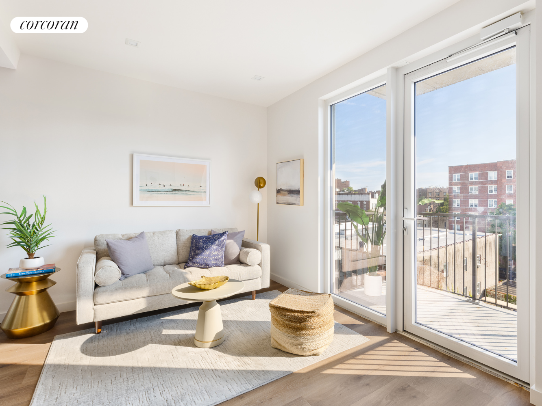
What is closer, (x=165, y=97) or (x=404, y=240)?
(x=404, y=240)

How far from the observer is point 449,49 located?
2.35 m

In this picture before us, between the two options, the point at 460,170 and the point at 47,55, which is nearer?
the point at 460,170

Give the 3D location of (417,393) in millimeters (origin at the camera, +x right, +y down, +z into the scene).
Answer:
(955, 1243, 1846)

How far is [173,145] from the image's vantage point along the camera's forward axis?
12.6 feet

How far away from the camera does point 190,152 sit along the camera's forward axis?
3.98 meters

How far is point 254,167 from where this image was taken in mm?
4536

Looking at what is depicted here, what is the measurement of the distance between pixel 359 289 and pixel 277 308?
127 cm

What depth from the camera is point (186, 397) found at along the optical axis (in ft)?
5.89

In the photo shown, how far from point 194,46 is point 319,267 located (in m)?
2.84

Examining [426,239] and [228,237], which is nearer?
[426,239]

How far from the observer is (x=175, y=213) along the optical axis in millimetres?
3869

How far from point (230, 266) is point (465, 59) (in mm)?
3016

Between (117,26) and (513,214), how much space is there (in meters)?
3.51

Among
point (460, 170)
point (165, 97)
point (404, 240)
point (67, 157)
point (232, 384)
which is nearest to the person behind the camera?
point (232, 384)

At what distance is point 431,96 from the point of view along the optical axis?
2529 millimetres

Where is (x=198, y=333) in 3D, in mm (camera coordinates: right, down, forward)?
(-617, 1112, 2423)

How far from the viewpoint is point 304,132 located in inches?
150

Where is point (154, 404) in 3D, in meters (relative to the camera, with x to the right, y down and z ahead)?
(-0.71, 1.23, 1.73)

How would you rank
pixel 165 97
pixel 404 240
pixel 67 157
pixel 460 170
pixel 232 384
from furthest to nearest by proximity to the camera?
pixel 165 97 → pixel 67 157 → pixel 404 240 → pixel 460 170 → pixel 232 384

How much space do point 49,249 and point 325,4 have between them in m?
3.64

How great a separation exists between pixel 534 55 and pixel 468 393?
88.0 inches

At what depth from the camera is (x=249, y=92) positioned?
13.3 ft
